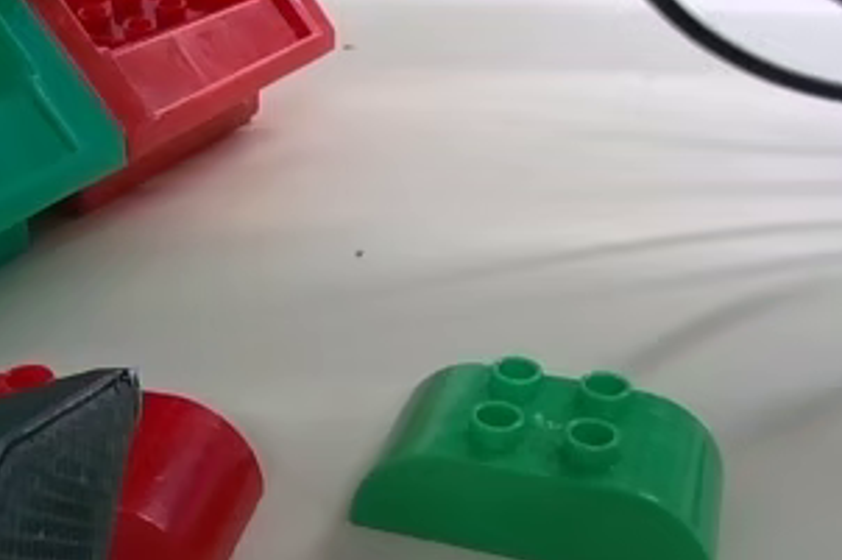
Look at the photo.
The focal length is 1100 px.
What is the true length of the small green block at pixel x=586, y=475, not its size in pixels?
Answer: It measures roughly 5.7 cm.
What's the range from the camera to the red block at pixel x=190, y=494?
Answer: Maybe 17.9 cm.
